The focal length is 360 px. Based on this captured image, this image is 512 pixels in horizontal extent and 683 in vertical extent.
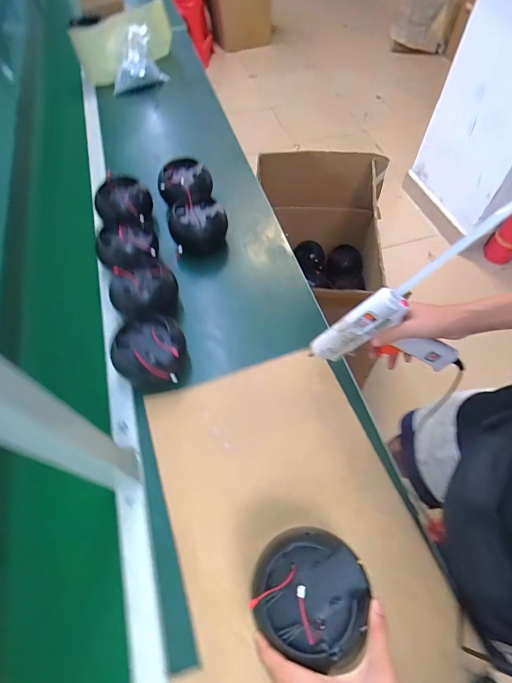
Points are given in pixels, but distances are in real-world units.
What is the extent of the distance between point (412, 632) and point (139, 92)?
61.79 inches

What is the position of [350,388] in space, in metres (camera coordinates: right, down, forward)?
(0.168, 0.084, 0.640)

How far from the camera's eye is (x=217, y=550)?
1.701 ft

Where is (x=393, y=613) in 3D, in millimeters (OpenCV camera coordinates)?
(183, 362, 479)

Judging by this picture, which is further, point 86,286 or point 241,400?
point 86,286

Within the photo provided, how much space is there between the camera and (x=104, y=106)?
3.968ft

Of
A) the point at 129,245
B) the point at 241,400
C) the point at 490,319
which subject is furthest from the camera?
the point at 129,245

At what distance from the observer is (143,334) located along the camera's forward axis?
633 mm

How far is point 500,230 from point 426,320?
1.445 meters

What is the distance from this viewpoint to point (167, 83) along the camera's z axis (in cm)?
125.0

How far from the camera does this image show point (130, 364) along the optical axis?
0.617 m

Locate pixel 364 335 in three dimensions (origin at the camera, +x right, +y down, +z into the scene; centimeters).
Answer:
(16.5, -0.9, 54.7)

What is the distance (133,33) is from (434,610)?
1632mm

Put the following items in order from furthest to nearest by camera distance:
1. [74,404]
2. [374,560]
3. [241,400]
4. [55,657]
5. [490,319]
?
[74,404], [55,657], [241,400], [374,560], [490,319]

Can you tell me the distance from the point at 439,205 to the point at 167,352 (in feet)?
5.790

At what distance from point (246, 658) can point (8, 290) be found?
1.128 metres

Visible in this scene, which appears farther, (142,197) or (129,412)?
(142,197)

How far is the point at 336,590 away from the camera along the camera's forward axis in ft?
1.251

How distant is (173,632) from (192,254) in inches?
26.28

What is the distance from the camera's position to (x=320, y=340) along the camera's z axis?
1.931 ft

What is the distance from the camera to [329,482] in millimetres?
564

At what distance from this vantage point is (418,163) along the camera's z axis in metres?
1.798

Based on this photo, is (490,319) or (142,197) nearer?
(490,319)
